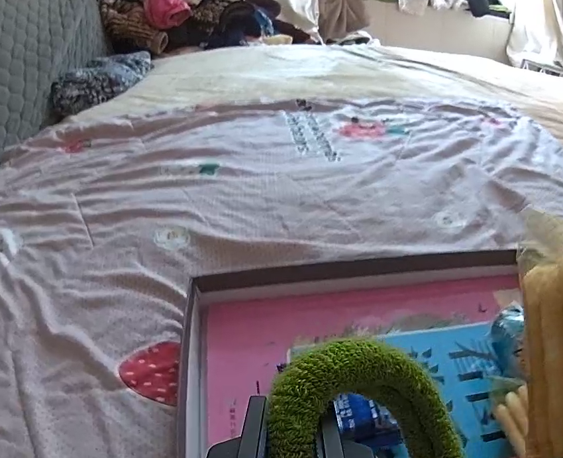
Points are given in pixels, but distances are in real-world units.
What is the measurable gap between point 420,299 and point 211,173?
28.9 cm

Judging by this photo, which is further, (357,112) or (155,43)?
(155,43)

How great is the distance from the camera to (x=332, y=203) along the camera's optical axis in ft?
1.36

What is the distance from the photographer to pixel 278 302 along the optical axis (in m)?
0.31

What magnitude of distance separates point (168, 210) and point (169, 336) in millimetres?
163

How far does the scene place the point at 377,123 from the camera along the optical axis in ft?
2.06

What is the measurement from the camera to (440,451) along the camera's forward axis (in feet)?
0.38

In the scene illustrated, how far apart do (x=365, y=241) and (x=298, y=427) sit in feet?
0.95

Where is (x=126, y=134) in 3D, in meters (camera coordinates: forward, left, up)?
(0.620, 0.249, 0.159)

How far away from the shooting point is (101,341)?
28.7 cm

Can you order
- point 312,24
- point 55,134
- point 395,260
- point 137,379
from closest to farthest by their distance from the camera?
point 137,379 → point 395,260 → point 55,134 → point 312,24

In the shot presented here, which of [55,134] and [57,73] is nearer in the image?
[55,134]

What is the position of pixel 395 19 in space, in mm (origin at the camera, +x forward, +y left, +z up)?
(2313, -696, 1371)

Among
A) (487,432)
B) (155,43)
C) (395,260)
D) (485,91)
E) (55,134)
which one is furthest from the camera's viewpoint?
(155,43)

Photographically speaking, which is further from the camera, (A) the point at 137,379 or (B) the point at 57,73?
(B) the point at 57,73

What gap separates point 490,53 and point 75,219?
2.89 metres

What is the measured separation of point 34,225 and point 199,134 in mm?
274

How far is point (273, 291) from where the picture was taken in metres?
0.32

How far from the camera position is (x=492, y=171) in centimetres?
49.2

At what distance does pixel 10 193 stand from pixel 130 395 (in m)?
0.40

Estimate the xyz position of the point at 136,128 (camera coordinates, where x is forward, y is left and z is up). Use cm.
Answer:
(63.6, 23.8, 17.3)

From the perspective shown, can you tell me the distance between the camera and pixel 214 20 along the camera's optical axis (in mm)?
1497

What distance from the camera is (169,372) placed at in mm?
267
